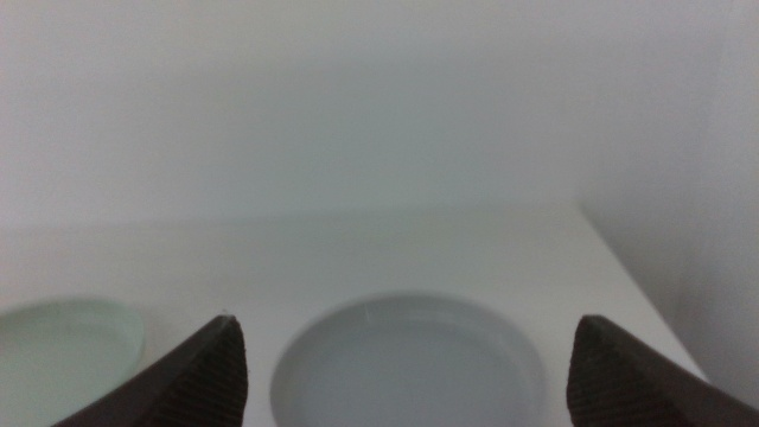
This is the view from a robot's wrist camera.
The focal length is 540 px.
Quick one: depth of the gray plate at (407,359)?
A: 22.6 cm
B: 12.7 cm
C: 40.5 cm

C

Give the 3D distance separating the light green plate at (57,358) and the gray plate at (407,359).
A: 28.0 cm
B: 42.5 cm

A

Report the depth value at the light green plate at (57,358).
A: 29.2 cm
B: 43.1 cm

B

